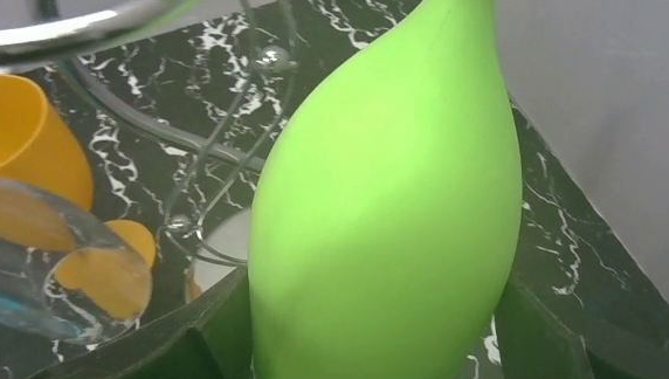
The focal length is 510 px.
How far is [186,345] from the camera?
0.10 metres

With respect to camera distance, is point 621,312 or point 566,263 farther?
point 566,263

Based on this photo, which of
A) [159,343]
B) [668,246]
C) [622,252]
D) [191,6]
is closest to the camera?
[159,343]

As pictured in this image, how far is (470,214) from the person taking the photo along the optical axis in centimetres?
10.3

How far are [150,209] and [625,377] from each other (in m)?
0.44

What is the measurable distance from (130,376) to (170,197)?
406 millimetres

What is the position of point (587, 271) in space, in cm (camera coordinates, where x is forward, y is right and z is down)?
(38.4, 20.2, 6.6)

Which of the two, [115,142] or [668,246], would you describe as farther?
[115,142]

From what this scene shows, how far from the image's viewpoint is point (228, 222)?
435 millimetres

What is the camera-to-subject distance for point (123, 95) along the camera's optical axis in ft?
1.79

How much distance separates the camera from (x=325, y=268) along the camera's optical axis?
10.7 cm

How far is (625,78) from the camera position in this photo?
32.5 cm

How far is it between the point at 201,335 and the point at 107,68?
1.762 ft

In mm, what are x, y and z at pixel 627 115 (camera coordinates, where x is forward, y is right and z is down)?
(336, 204, -52)

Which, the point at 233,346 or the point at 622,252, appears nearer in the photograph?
the point at 233,346

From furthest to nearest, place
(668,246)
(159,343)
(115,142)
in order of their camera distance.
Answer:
1. (115,142)
2. (668,246)
3. (159,343)

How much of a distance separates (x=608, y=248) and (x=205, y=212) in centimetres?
33.8

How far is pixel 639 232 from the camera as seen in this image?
1.204 ft

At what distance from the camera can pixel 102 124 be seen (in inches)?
20.67

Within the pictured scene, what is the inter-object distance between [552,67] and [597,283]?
180 millimetres

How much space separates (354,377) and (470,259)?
3.9cm

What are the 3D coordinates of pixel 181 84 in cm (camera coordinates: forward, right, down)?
(54.7, -15.6, -10.7)

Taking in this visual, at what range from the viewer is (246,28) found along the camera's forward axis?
0.59 m
